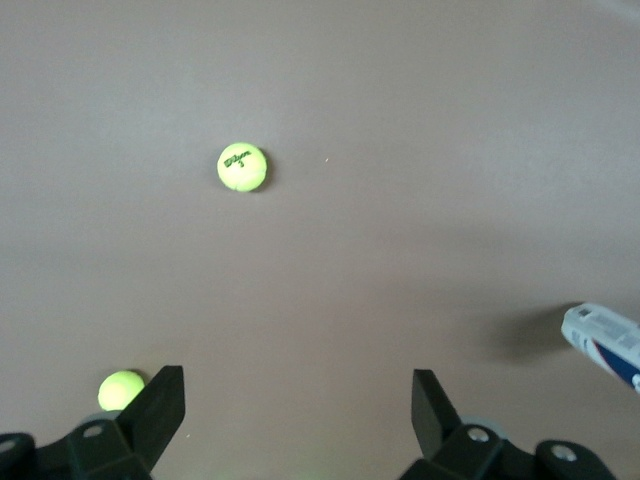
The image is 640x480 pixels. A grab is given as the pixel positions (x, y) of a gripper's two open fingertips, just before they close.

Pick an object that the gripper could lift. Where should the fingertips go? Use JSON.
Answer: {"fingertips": [[241, 197], [246, 137]]}

